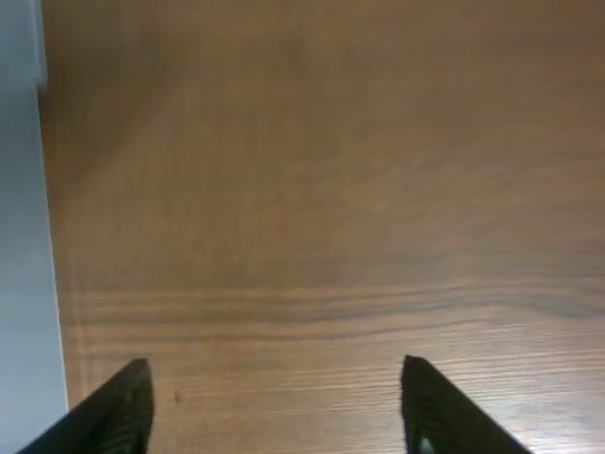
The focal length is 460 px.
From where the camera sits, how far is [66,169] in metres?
0.250

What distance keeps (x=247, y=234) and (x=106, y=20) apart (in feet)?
0.491

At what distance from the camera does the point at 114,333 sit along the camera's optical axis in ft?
0.813

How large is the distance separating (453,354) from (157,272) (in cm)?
16.9

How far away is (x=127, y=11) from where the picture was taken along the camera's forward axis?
25.5cm

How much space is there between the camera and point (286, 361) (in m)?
0.253

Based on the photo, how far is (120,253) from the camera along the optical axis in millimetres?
250

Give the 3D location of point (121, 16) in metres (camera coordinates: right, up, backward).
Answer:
(-0.105, 0.123, -0.255)

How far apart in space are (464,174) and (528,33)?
0.090 m

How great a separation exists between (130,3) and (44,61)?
0.060 m

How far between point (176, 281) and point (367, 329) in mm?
108

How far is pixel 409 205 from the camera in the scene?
0.261 meters

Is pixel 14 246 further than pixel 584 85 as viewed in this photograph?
No

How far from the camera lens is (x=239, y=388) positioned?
25.1cm

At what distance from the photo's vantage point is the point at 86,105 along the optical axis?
0.826 feet

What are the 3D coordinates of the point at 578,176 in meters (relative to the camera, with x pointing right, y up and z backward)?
(0.154, 0.028, -0.267)

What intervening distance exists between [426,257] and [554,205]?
7.8cm

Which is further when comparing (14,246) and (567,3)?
(567,3)

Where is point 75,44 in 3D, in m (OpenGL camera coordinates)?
(-0.132, 0.106, -0.253)

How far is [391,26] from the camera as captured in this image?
26.4 centimetres
